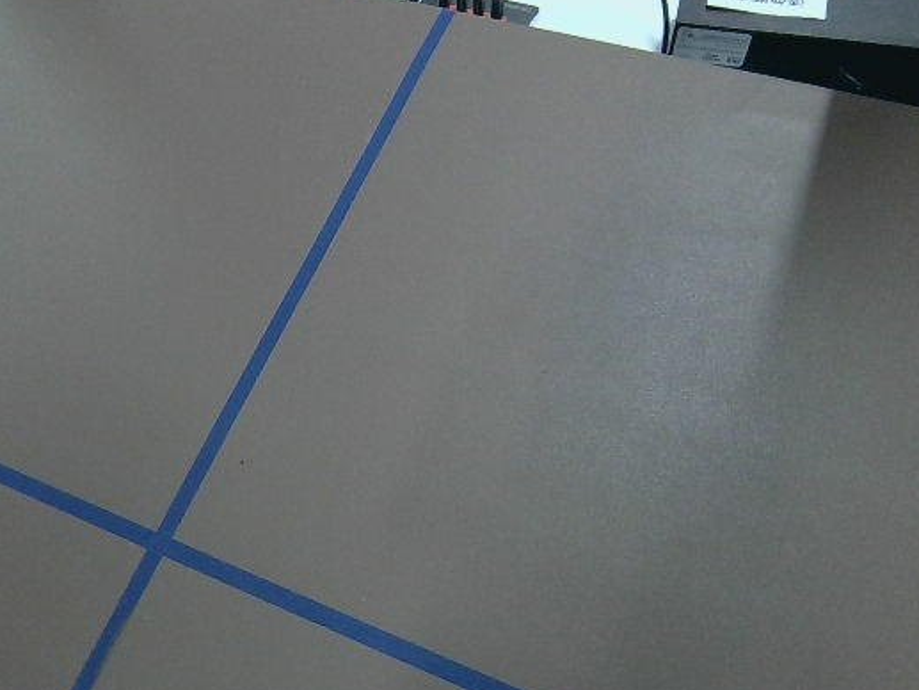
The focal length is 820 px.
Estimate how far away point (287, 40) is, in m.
0.570
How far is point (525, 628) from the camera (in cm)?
39.7
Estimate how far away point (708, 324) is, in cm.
44.7
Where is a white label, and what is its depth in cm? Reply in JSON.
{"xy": [703, 45], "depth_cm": 59.1}
